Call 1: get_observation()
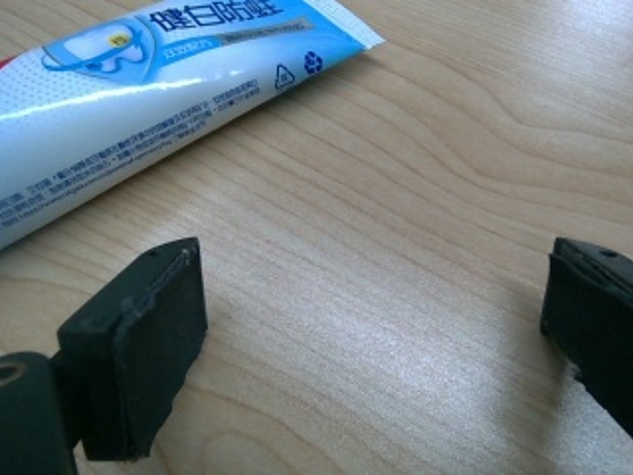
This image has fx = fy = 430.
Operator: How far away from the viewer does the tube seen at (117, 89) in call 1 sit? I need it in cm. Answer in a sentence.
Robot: Its depth is about 10.8 cm.
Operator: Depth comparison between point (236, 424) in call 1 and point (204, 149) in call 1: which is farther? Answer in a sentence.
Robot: Point (204, 149) in call 1 is further away.
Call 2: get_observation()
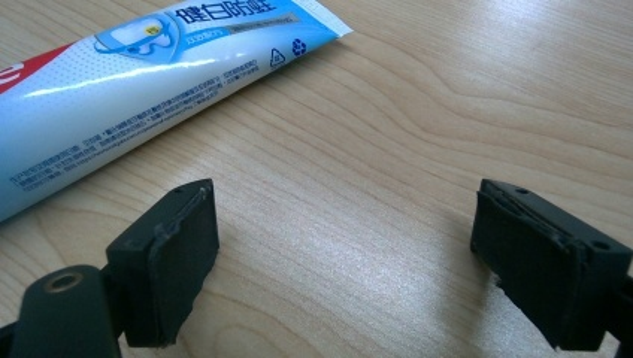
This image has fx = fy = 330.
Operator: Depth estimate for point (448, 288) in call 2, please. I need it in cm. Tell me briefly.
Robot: Depth: 9.7 cm.
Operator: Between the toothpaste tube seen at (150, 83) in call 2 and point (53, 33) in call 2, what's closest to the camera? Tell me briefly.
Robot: The toothpaste tube seen at (150, 83) in call 2.
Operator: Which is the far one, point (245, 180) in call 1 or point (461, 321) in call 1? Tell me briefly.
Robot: Point (245, 180) in call 1, by depth.
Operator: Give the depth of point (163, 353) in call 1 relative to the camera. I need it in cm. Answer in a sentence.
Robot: Its depth is about 7.2 cm.
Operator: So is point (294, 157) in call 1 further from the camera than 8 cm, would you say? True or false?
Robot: True.
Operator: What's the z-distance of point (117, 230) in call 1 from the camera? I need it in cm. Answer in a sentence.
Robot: It's 12.0 cm away.
